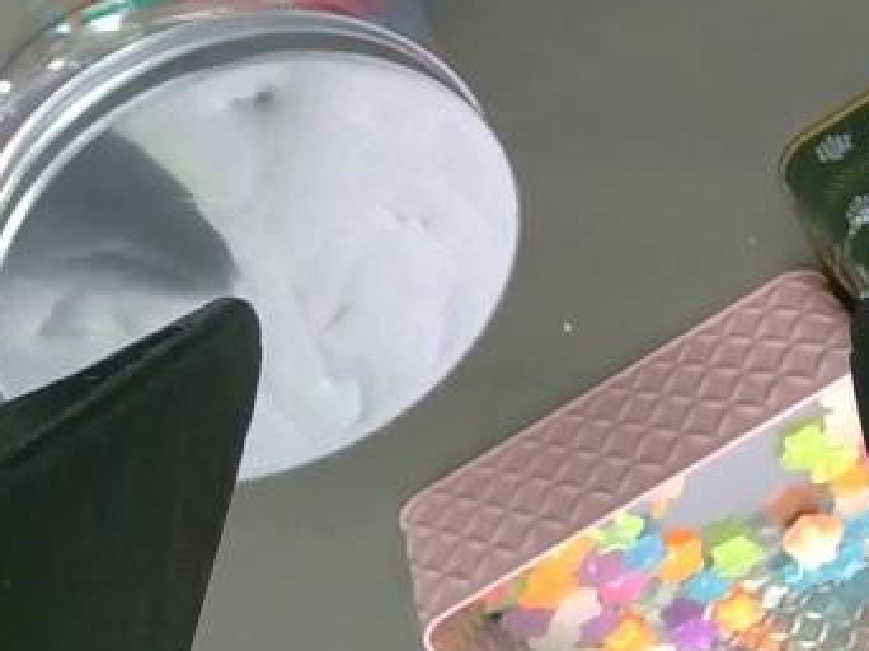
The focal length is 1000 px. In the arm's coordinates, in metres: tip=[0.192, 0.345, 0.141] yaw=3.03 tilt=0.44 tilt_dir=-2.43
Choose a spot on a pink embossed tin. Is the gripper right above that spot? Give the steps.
Pink embossed tin: at (656, 578)
Spot straight below the gripper: (512, 227)
Gap right in the image ≈ 0.078 m
Gap up in the image ≈ -0.243 m
Image right, in the arm's axes = (cos(yaw), sin(yaw)) = (cos(3.03), sin(3.03)) = (-0.994, 0.111)
Image up, in the arm's axes = (-sin(yaw), cos(yaw)) = (-0.111, -0.994)
Move = gap right × image right + gap up × image up = 0.078 × (-0.994, 0.111) + (-0.243) × (-0.111, -0.994) = (-0.051, 0.250) m
Target = tip + move = (0.192, 0.345) + (-0.051, 0.250) = (0.141, 0.595) m
Length of the move = √((-0.051)² + 0.250²) = 0.255 m
Lined up (within 0.02 m)? 0.255 ≥ 0.02, so no
